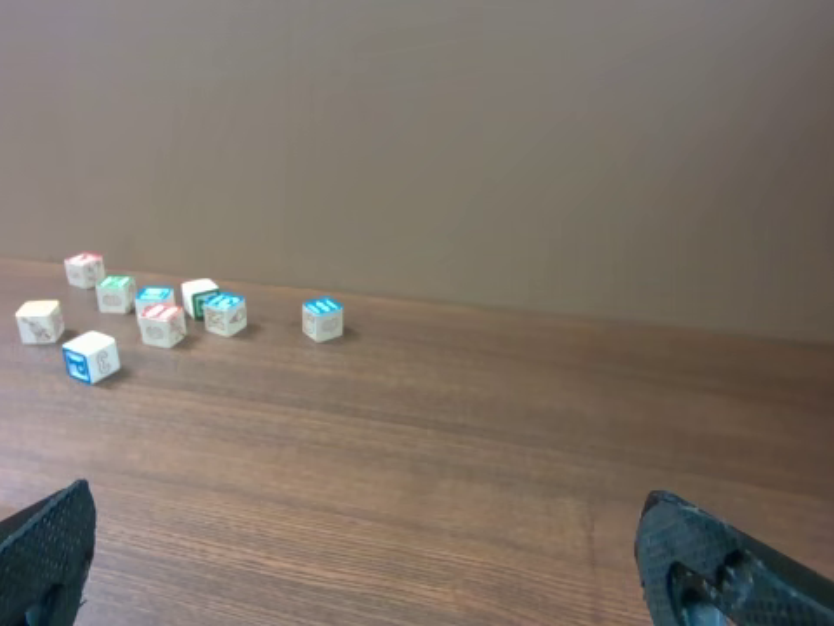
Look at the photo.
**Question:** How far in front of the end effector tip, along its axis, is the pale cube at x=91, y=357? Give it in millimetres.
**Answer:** ~326 mm

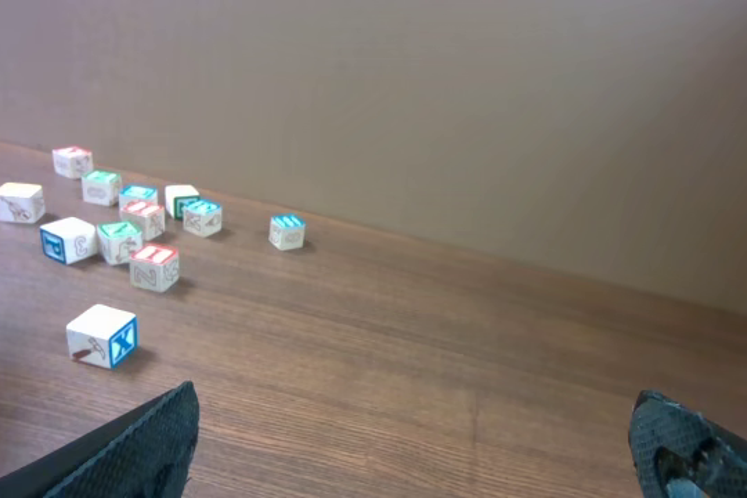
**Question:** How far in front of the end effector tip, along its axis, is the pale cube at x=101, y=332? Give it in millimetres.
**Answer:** ~178 mm

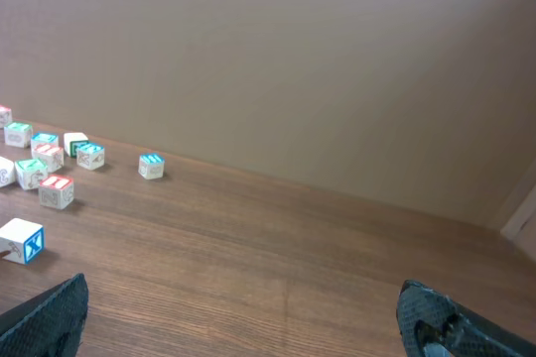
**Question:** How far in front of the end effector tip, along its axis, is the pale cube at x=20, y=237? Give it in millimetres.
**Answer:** ~180 mm

